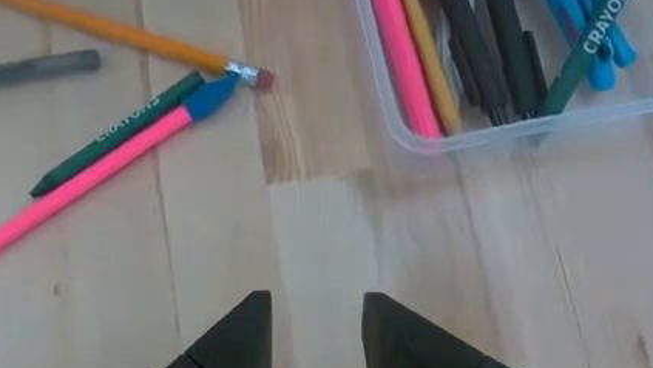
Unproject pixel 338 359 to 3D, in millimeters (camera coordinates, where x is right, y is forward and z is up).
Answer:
(5, 193, -68)

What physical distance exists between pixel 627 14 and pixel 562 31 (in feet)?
0.116

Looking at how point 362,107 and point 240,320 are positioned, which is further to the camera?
point 362,107

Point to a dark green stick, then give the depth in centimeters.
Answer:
(604, 20), 20.8 centimeters

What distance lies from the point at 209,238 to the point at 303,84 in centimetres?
7.8

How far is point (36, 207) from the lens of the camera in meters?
0.197

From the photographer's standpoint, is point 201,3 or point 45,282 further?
point 201,3

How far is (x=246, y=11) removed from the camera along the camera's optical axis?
0.752 ft

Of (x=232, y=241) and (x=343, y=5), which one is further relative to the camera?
(x=343, y=5)

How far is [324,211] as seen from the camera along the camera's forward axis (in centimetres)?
20.8

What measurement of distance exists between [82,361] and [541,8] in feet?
0.796

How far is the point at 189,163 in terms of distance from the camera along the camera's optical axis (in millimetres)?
211

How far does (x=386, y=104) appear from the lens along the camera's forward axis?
0.721 ft

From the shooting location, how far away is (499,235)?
20.8cm

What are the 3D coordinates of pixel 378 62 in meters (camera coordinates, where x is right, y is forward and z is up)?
(0.022, 0.225, 0.052)

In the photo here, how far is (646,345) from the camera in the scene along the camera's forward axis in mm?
199

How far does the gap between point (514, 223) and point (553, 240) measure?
0.016m

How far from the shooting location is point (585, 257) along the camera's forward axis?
207 millimetres
